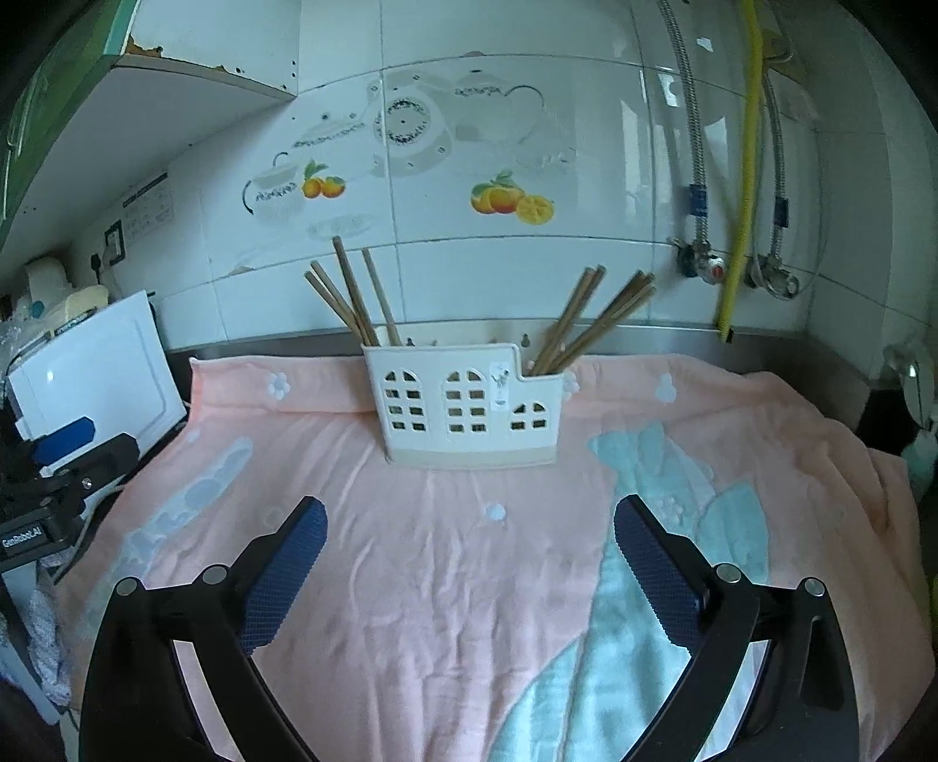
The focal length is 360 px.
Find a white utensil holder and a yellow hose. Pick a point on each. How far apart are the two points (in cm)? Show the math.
White utensil holder: pixel (451, 405), depth ≈ 34.9 cm
Yellow hose: pixel (724, 310), depth ≈ 40.0 cm
Difference across the image ≈ 39.7 cm
Depth difference = 40.0 − 34.9 = 5.1 cm
Total distance = √(difference across the image² + depth difference²) = √(39.7² + 5.1²) = 40.0 cm
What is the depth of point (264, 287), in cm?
46.5
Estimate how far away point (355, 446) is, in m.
0.43
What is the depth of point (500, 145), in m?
0.35
